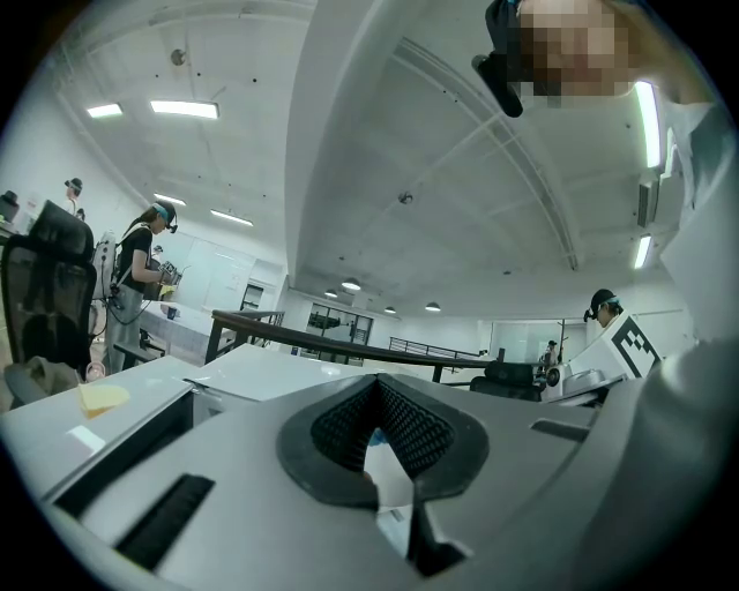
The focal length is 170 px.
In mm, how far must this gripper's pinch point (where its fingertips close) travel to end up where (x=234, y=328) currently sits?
971

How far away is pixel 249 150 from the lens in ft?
7.448

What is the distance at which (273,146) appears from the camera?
2221 mm

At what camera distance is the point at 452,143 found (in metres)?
1.737

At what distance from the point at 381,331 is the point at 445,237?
4.461 metres

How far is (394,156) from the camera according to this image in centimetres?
213.9

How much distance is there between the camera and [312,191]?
5.641ft

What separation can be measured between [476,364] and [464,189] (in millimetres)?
2614

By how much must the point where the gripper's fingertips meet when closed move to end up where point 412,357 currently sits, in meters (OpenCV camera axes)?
(0.294, 0.416, 1.095)

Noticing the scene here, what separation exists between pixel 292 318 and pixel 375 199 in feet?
16.865

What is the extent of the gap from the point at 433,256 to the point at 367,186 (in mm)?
2581

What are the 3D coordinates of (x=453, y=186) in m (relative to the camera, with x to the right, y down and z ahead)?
(1.320, -1.720, 2.405)

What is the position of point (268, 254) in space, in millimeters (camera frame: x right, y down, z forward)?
(-3019, -1128, 4629)

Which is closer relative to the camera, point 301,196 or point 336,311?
point 301,196

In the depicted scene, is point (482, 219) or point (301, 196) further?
point (482, 219)

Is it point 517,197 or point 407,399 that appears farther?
point 517,197

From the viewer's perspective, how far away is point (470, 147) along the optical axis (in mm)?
1702

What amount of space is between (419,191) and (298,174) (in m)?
2.172

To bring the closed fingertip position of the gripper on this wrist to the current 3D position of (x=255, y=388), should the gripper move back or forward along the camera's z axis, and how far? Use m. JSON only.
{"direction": "forward", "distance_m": 0.076}

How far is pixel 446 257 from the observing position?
4.397 m

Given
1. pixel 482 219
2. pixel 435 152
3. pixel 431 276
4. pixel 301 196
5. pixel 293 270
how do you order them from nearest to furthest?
pixel 301 196 < pixel 435 152 < pixel 482 219 < pixel 293 270 < pixel 431 276

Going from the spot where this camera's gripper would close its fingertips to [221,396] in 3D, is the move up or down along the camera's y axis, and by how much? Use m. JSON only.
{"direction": "down", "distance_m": 0.067}

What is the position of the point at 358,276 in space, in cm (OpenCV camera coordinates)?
(-45.6, -58.6, 617.0)

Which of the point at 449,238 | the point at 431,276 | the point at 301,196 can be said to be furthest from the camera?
the point at 431,276

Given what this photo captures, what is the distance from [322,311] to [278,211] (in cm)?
387.6

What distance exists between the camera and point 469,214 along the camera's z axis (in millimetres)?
2872

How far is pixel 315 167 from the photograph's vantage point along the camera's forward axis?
127.6 cm
